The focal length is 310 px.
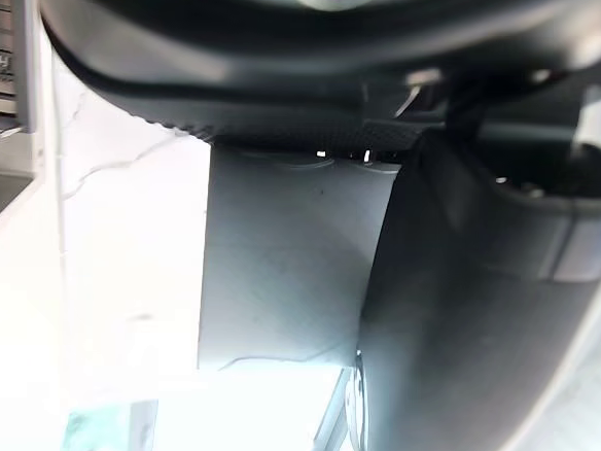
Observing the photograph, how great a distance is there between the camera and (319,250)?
3.24 inches

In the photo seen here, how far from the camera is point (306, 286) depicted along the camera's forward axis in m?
0.082

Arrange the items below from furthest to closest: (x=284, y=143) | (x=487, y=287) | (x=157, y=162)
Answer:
(x=157, y=162) > (x=284, y=143) > (x=487, y=287)

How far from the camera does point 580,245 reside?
4.0 cm

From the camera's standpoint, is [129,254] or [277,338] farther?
[129,254]

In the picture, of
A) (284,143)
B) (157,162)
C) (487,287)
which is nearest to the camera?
(487,287)

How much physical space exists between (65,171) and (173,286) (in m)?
0.390

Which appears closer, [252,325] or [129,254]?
[252,325]

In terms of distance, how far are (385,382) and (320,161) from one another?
0.186 feet

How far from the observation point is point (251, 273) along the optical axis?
0.082 m

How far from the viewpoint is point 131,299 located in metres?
0.838

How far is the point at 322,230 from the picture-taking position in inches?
3.25

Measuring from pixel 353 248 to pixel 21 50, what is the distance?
0.610 m

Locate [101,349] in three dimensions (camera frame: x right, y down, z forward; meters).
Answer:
(-0.562, 0.350, 0.861)

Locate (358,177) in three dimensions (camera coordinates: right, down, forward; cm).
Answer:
(1.6, -1.3, 8.6)

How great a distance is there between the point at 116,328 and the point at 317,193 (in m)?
0.979

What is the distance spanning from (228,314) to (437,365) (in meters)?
0.053

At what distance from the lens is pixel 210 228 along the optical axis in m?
0.081

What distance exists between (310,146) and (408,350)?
2.05 inches

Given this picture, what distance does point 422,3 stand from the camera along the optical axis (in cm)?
3.9

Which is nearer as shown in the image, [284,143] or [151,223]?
[284,143]

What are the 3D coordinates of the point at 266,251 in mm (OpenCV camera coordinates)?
(-9, 7, 82)

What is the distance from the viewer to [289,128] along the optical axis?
6.4 cm
